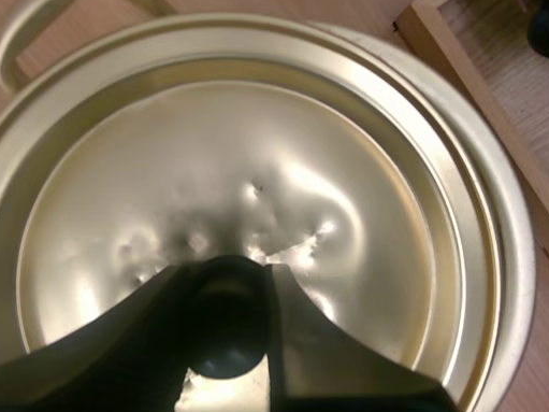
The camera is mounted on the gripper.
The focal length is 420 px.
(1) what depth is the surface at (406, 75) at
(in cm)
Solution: ~12.7 cm
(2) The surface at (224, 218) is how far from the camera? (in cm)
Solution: ~14.5 cm
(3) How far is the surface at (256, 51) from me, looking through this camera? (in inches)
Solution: ~5.1 in
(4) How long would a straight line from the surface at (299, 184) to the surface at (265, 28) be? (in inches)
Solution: ~2.0 in
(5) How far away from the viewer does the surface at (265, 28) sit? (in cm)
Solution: ~12.6 cm
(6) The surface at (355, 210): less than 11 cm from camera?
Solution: No
